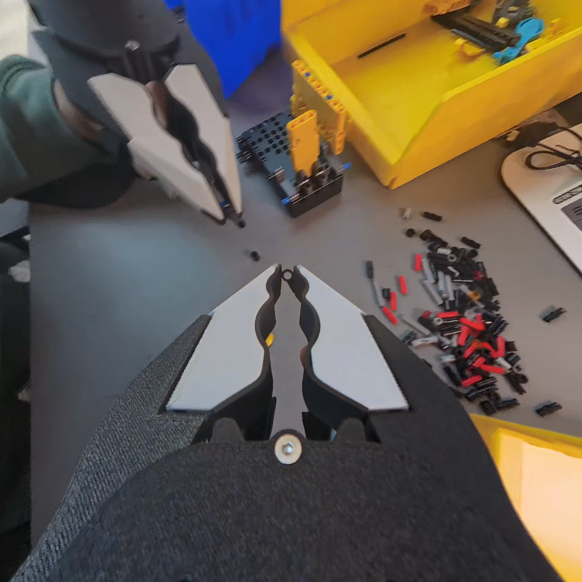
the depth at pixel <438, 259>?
0.217 m
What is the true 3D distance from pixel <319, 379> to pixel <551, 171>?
0.316 m
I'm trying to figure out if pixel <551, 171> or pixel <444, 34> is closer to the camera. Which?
Pixel <551, 171>
